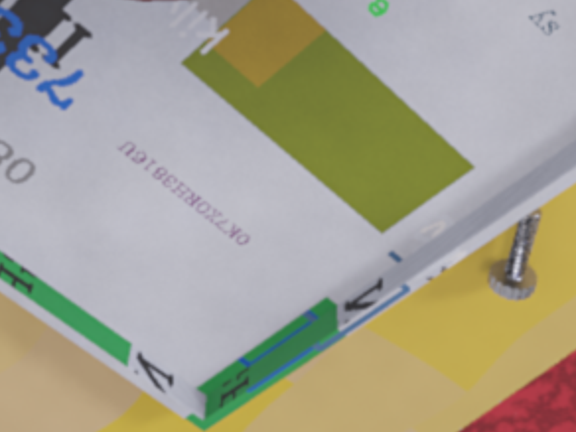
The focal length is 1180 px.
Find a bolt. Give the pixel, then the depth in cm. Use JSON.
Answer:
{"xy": [515, 267], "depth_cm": 29.5}

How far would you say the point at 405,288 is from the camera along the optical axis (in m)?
0.295

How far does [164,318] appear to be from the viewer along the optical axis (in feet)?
1.039

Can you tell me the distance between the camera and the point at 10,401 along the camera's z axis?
0.343 metres

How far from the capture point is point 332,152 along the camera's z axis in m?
0.282
